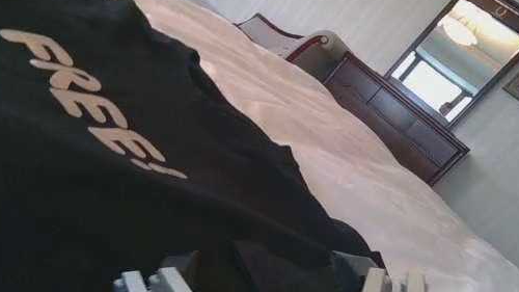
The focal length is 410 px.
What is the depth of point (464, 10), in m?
3.02
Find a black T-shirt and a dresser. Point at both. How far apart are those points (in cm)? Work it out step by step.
Black T-shirt: pixel (86, 156), depth: about 21.8 cm
Dresser: pixel (422, 146), depth: about 276.1 cm
Gap in the image plane: about 129.4 cm
Depth gap = 276.1 - 21.8 = 254.3 cm
Straight-line distance = sqrt(gap in the image plane^2 + depth gap^2) = sqrt(129.4^2 + 254.3^2) = 285.3 cm
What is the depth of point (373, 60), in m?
3.38
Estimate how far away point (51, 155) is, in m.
0.20
